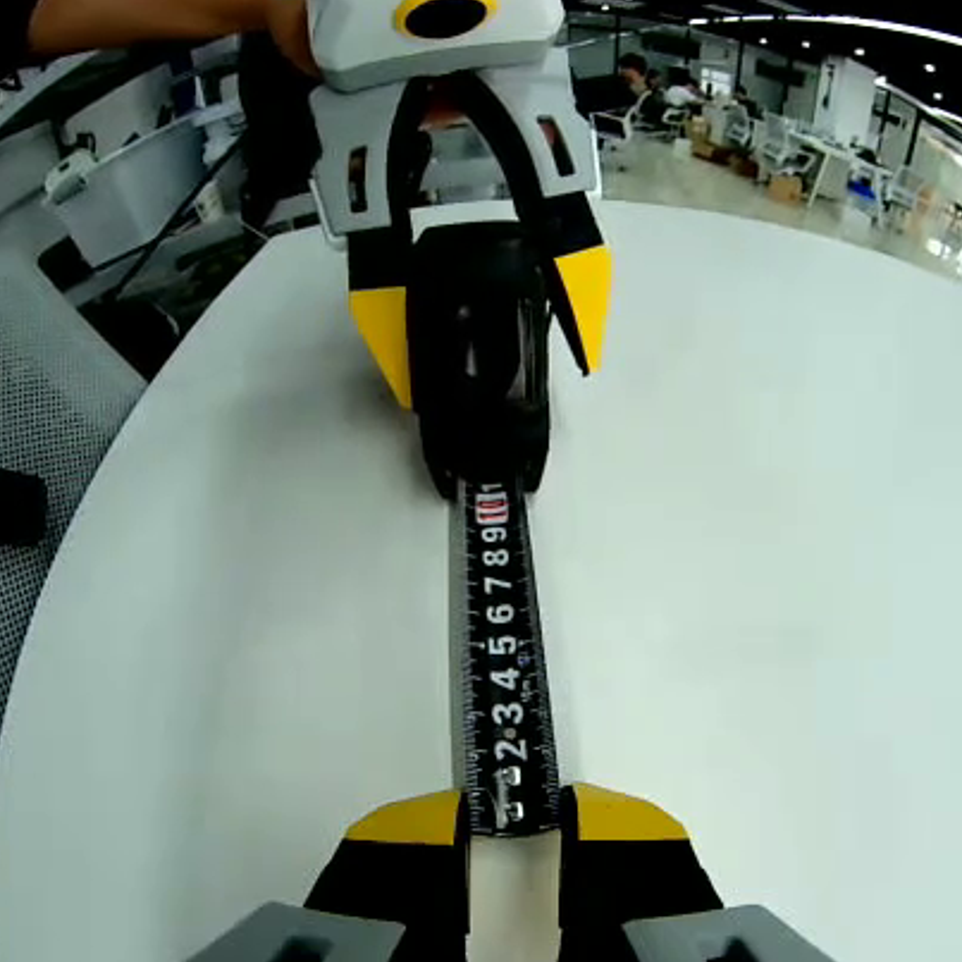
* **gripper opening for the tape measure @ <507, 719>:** 0.9 in
